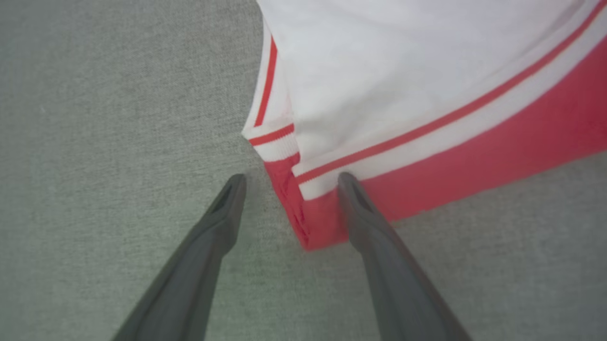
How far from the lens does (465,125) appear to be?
9.6 cm

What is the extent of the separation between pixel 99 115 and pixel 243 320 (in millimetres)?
138

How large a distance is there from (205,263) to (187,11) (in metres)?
0.138

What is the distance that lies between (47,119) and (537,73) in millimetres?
265

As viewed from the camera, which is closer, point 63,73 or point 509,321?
point 509,321

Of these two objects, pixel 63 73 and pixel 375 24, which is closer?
pixel 375 24

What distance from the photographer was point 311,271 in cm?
10.6

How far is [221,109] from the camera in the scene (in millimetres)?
117

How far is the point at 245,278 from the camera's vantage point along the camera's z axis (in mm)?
110

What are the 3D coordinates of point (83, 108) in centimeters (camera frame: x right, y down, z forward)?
(-13.2, -3.7, 13.3)

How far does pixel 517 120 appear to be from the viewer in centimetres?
9.3

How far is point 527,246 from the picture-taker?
9.3 centimetres

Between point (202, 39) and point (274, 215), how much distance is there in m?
0.102

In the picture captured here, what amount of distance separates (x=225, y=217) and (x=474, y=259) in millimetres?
101

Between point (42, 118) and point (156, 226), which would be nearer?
point (156, 226)

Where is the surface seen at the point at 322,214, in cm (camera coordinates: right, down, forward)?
(0.8, 1.9, 10.3)

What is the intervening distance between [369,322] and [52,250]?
17.7 cm

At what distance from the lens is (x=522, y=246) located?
0.093 m

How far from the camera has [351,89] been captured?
10.2 cm

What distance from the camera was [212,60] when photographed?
0.121 meters

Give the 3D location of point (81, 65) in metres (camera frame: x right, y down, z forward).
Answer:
(-0.141, -0.067, 0.139)
